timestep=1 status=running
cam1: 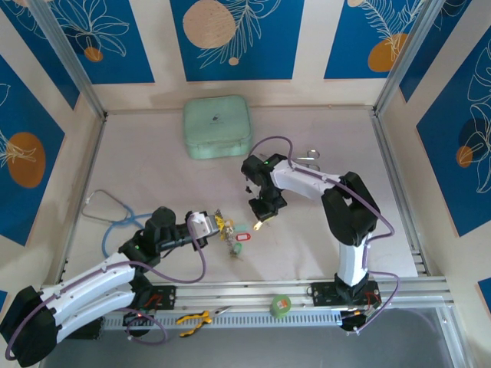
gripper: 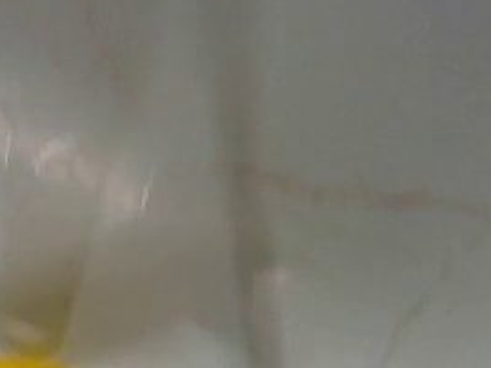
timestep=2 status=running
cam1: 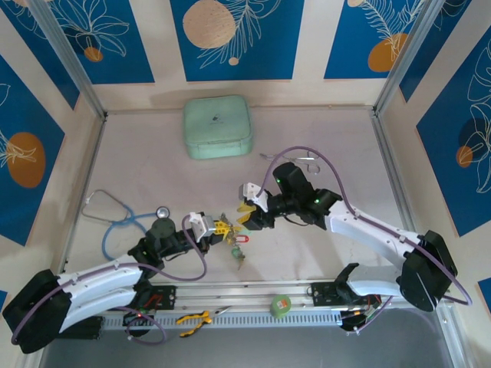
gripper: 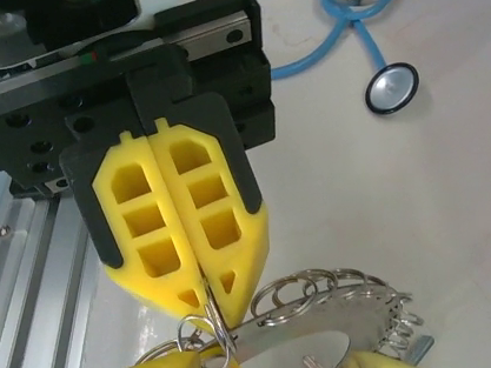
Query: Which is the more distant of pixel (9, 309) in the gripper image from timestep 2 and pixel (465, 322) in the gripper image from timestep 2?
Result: pixel (9, 309) in the gripper image from timestep 2
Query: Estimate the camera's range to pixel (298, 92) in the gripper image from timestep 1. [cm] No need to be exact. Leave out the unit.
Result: 10
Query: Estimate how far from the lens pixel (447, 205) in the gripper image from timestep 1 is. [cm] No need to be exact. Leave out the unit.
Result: 11
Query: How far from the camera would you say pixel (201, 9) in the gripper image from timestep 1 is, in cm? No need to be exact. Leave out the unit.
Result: 10
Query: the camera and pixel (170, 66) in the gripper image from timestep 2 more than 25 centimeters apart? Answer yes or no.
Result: No.
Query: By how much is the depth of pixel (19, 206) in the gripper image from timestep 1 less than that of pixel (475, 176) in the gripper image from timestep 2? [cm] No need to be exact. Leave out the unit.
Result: 22
